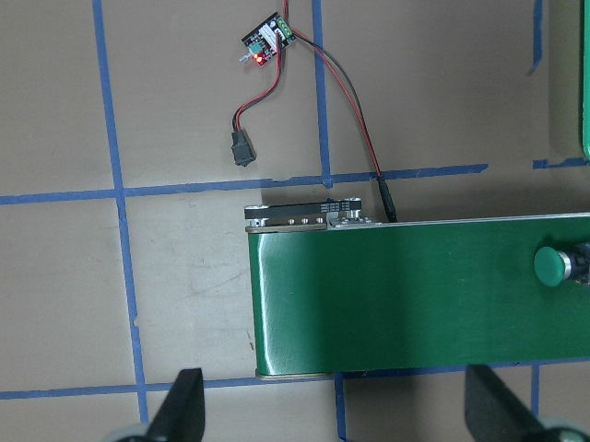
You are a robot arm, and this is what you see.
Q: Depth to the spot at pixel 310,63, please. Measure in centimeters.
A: Somewhere near 48cm.
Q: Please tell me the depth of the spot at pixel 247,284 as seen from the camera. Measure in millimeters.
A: 506mm from the camera.
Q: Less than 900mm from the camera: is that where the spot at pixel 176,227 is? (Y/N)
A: Y
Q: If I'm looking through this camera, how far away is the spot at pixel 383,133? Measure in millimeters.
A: Looks like 486mm.
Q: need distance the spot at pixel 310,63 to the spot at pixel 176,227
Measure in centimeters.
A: Close to 24cm.
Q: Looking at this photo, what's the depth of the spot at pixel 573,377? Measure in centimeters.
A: Somewhere near 52cm.
